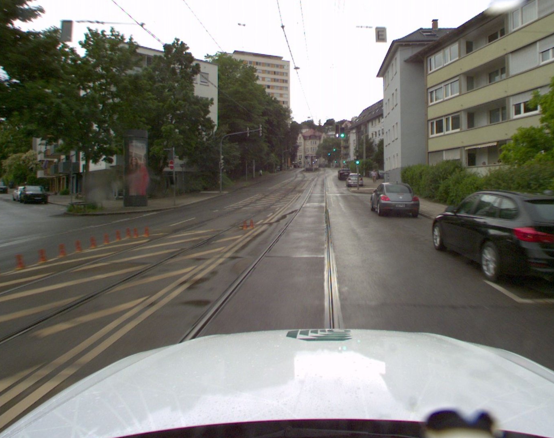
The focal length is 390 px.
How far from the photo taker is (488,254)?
608 centimetres

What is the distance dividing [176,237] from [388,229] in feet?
20.9

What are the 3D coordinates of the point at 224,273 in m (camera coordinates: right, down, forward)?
(-0.86, 0.90, 7.01)

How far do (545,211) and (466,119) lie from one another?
25.4 metres

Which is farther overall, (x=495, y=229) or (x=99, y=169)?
(x=99, y=169)

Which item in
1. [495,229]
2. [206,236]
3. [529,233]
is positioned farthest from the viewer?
[206,236]

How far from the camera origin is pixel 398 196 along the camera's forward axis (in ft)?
54.5

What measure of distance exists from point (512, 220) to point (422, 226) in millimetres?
7820

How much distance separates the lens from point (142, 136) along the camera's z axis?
2548cm

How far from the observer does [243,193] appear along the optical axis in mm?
36139

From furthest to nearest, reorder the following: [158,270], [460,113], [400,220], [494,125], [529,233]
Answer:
[460,113], [494,125], [400,220], [158,270], [529,233]

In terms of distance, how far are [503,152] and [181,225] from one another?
1371 centimetres

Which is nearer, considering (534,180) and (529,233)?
(529,233)

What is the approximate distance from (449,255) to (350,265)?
2.36 metres

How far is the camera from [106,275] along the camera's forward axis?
7211mm

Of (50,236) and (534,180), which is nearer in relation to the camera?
(534,180)

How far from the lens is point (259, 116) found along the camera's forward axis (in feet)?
188

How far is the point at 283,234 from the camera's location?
453 inches

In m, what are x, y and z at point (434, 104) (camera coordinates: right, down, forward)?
(13.35, -9.56, 31.40)

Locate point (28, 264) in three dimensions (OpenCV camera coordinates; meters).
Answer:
(-4.97, 0.87, 8.63)

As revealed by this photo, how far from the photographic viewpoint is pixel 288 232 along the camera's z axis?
11988 mm

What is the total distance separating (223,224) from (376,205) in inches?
302

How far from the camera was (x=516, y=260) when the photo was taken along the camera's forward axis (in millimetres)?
5210
